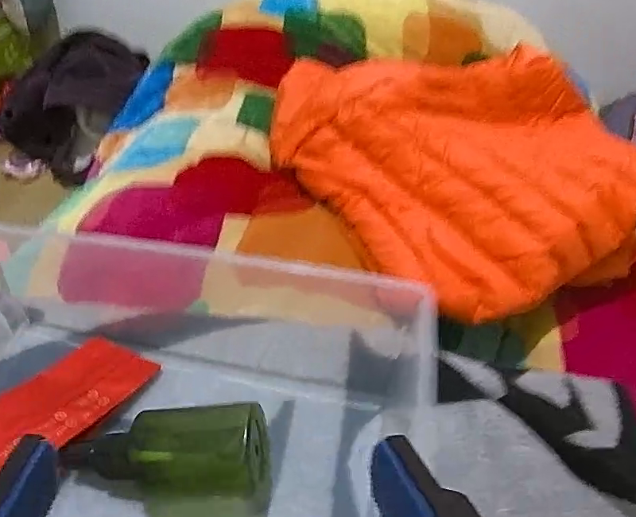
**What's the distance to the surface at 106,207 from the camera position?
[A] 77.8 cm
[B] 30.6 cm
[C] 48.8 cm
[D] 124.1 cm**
C

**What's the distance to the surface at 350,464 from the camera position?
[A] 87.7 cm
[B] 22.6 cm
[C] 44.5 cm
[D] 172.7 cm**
B

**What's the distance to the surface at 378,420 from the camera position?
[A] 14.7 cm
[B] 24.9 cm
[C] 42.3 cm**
B

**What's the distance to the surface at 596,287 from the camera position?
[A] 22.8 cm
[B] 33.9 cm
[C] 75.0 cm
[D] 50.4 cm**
D

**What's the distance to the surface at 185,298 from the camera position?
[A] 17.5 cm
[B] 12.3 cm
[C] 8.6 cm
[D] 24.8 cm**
D

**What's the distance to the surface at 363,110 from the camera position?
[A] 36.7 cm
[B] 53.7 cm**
B

